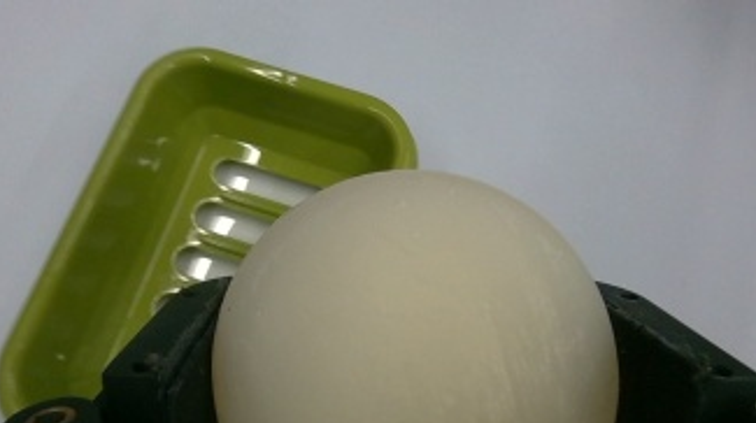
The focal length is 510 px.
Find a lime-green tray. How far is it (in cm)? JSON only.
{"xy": [240, 133], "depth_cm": 18.2}
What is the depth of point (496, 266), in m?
0.074
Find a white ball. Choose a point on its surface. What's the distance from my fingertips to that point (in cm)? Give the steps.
Where the fingertips would meet: at (401, 312), depth ≈ 11.4 cm
White ball: at (417, 368), depth ≈ 7.1 cm
Forward = object depth − fingertip depth = 7.1 − 11.4 = -4.3 cm
Right of the fingertips ≈ -0.1 cm
Down from the fingertips ≈ 0.5 cm
Straight-line distance = √(forward² + right² + down²) = √((-4.3)² + (-0.1)² + 0.5²) = 4.3 cm
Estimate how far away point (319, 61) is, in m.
0.207
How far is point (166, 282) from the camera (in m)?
0.172
